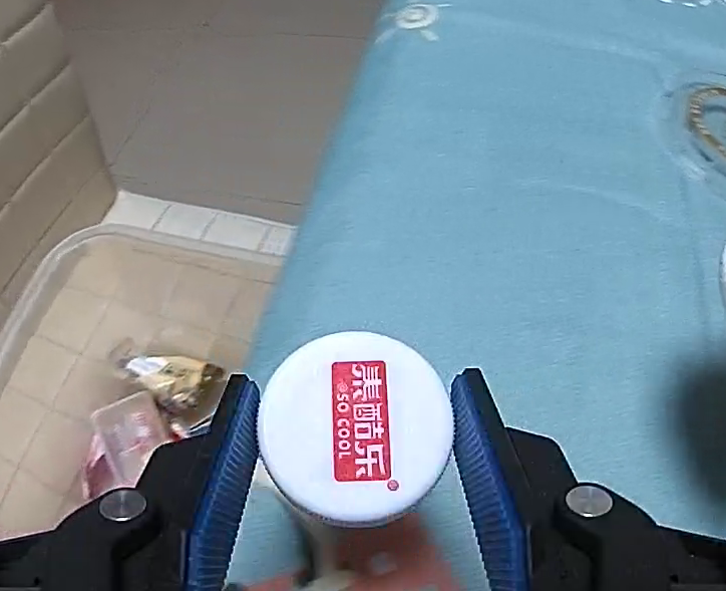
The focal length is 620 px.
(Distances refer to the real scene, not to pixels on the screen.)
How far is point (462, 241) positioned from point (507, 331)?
1.59 inches

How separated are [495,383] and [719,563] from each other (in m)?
0.128

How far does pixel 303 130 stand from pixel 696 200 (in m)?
1.185

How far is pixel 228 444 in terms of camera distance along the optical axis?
10.0 centimetres

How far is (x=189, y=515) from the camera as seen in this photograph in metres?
0.082

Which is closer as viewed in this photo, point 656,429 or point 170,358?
point 656,429

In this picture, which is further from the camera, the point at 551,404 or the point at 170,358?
the point at 170,358

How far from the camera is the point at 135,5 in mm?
1648

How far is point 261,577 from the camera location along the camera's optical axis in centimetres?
16.5

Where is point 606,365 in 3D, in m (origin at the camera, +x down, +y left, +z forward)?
(0.025, -0.083, 0.200)

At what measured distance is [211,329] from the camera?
0.473m

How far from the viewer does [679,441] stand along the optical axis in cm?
18.4

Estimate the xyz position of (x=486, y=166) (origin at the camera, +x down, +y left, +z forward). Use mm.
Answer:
(-53, -52, 248)

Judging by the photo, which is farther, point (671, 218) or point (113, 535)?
point (671, 218)

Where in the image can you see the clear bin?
(23,311)

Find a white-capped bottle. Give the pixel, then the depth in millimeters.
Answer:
(352, 428), 118 millimeters

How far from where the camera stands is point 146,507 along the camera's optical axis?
7.9cm

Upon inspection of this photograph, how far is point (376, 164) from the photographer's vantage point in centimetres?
25.1

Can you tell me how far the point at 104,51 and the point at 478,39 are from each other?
1554 mm
